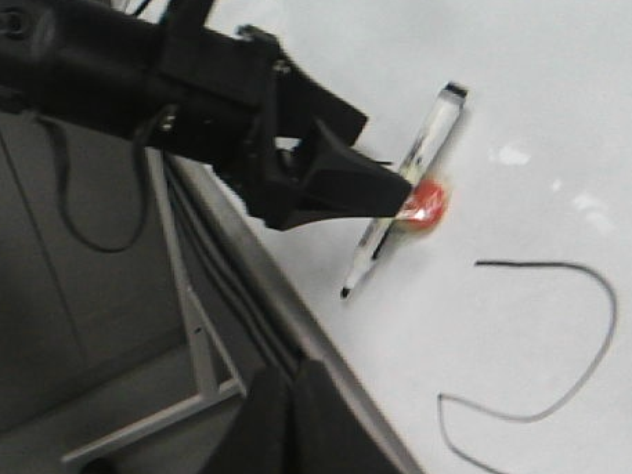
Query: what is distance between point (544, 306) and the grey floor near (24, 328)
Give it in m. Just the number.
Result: 1.17
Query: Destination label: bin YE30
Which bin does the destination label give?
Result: Bin YE30
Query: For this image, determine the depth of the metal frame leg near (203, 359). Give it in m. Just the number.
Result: 1.30
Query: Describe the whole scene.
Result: A black robot arm with a gripper reaches over a white tabletop, where a white marker with black ends lies beside a small, shiny red object. A dark curved line runs across the tabletop on the right. Beyond the table's edge, a frame leg and a dark grey floor can be seen.
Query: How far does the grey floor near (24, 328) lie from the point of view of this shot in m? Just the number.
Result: 1.29
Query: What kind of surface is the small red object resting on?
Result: A white tabletop
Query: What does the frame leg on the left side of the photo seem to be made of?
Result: Metal
